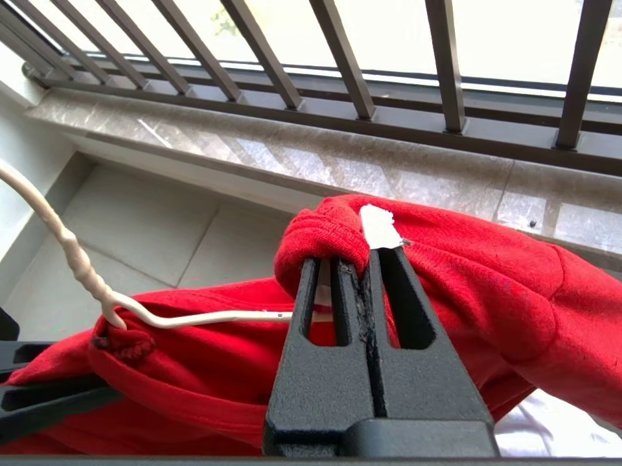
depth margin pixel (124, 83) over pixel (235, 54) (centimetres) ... 23.1
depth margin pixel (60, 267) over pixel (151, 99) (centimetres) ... 41.1
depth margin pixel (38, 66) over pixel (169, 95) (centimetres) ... 24.9
